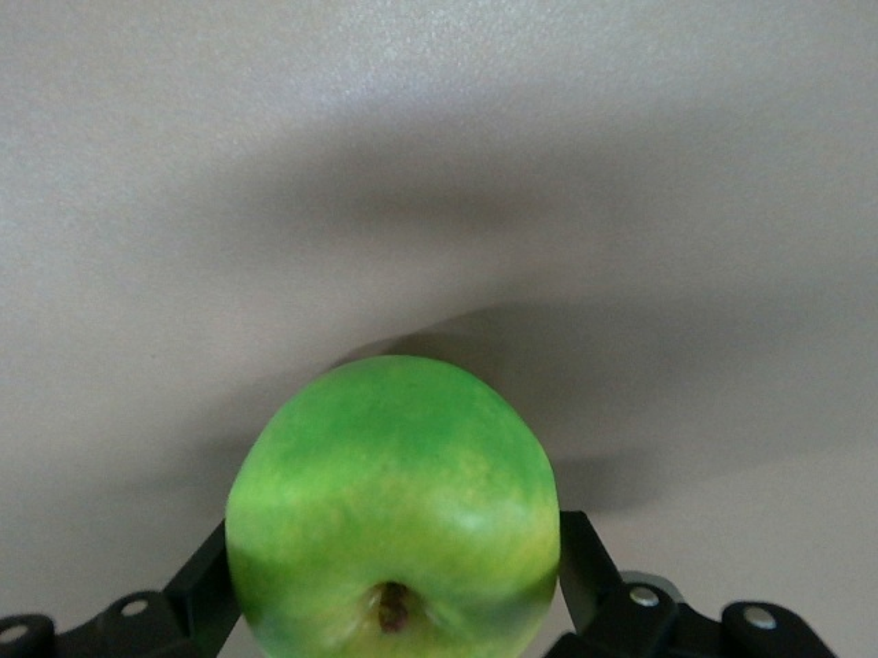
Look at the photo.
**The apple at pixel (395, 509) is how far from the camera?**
0.104 m

